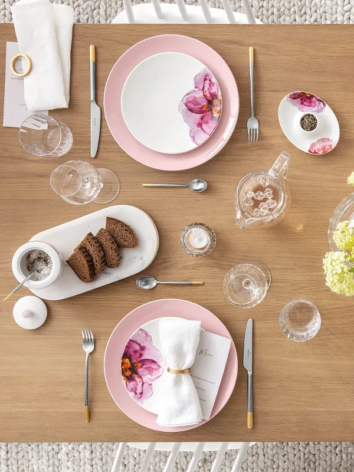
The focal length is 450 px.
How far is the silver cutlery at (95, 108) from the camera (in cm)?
113.2
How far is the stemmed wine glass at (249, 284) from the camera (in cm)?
110.1
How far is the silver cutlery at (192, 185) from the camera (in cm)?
111.0
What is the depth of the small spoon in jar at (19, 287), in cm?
104.3
